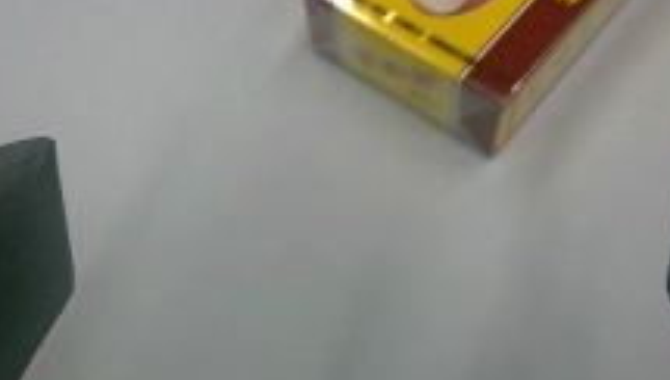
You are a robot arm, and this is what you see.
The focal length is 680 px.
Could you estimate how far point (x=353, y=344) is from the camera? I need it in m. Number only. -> 0.148
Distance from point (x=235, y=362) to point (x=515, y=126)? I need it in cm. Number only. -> 8.6
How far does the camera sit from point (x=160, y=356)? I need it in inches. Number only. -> 5.9
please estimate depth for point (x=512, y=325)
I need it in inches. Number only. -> 5.8
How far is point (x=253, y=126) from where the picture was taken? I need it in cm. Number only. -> 17.8
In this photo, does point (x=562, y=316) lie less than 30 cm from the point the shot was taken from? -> Yes
